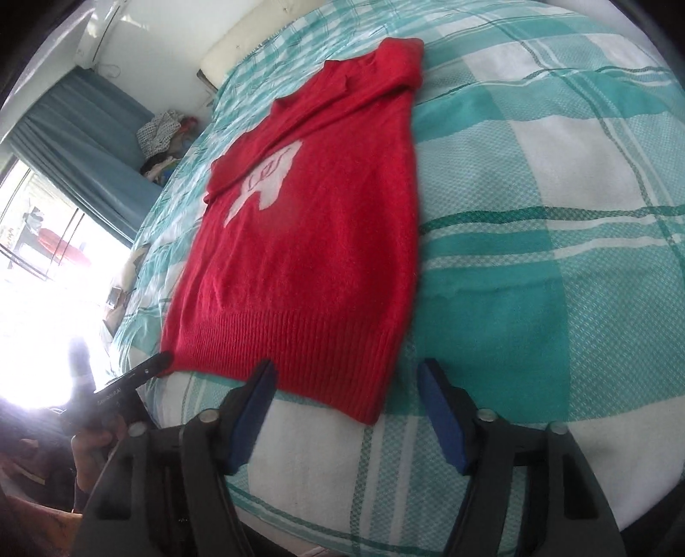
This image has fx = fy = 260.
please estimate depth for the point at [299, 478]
Roughly 119 millimeters from the viewpoint.
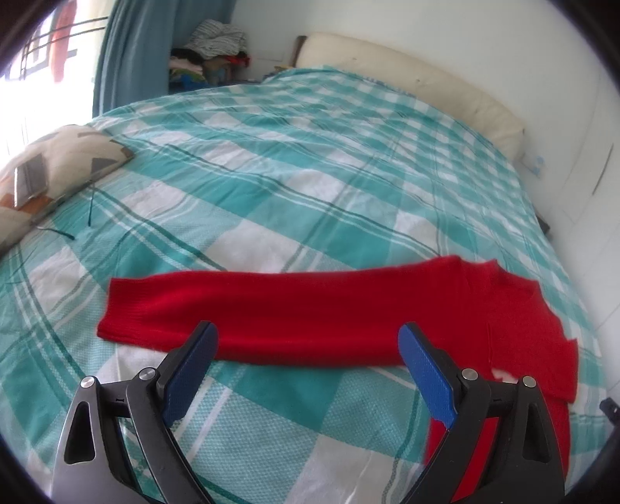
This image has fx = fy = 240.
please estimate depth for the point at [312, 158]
Roughly 438 millimeters from the viewpoint.
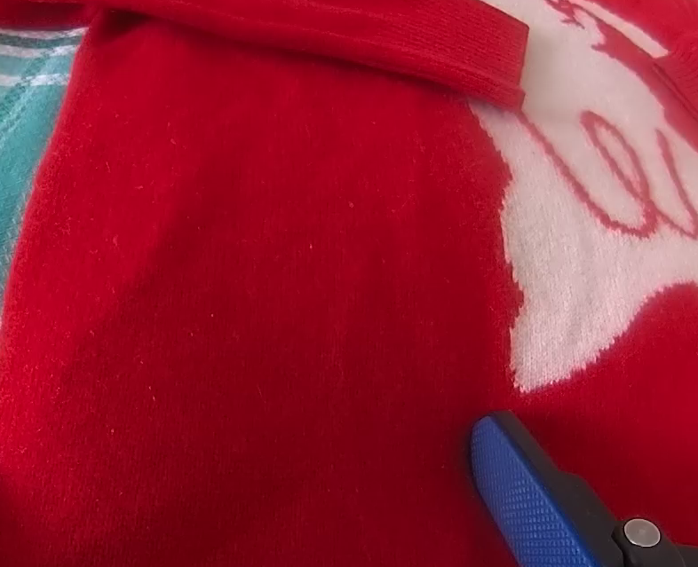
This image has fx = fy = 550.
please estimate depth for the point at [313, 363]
Roughly 103 millimeters from the viewpoint.
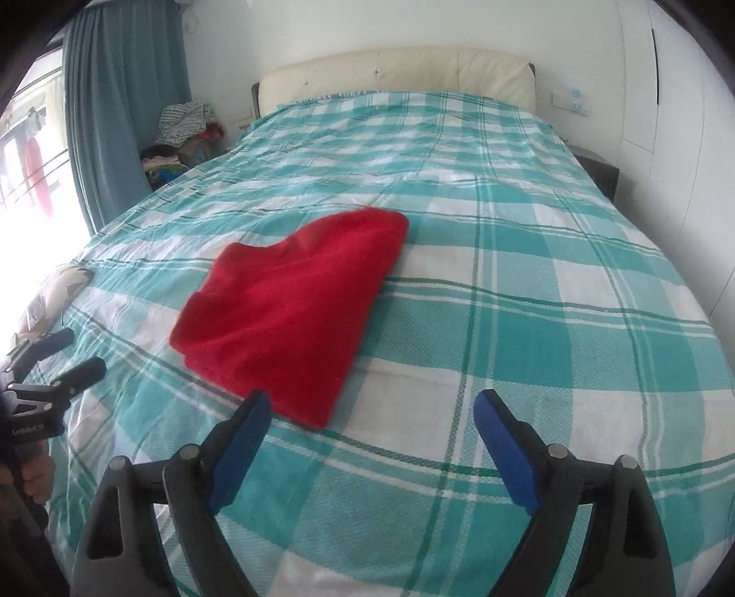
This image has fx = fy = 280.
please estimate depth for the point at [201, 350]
Roughly 222 millimeters from the viewpoint.
